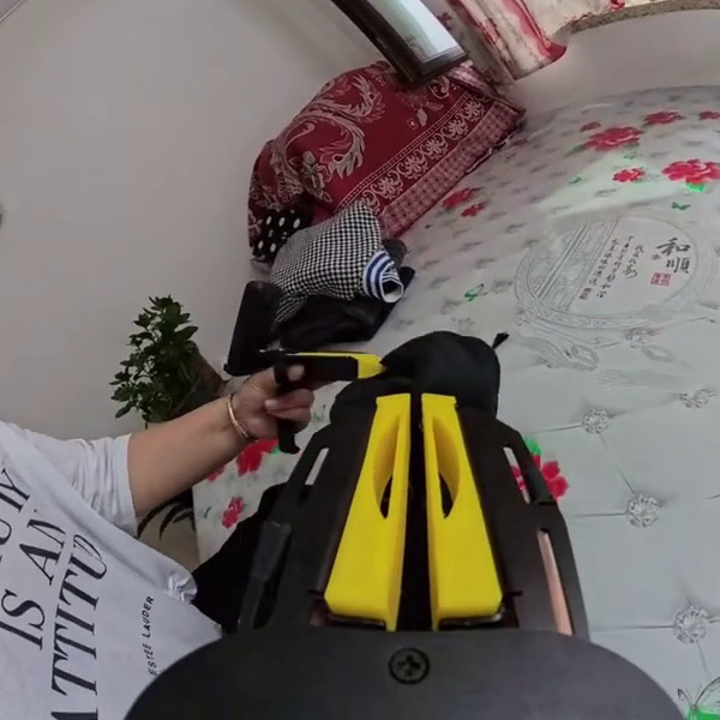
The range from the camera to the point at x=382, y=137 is 53.1 inches.
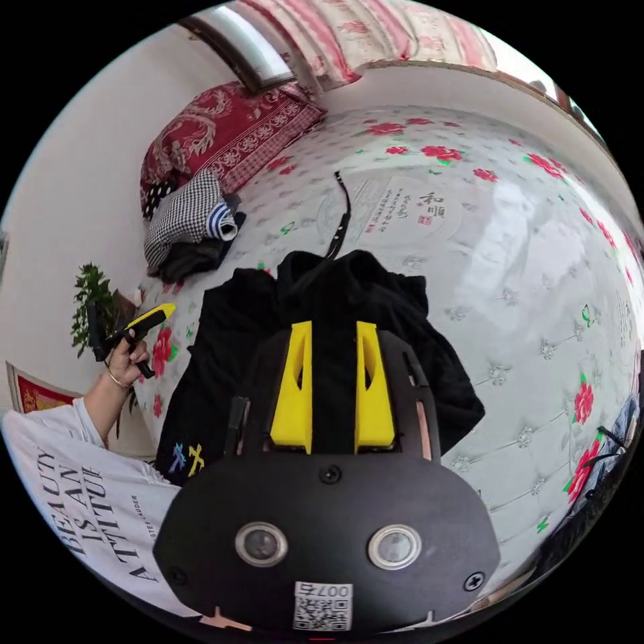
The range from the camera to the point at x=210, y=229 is 21.2 inches.
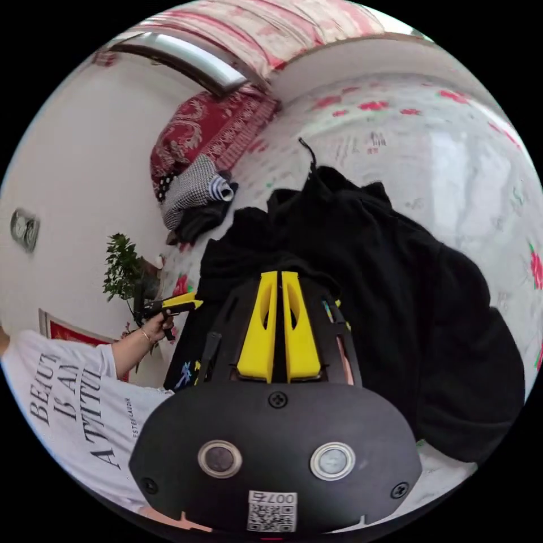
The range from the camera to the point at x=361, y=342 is 9.4 inches.
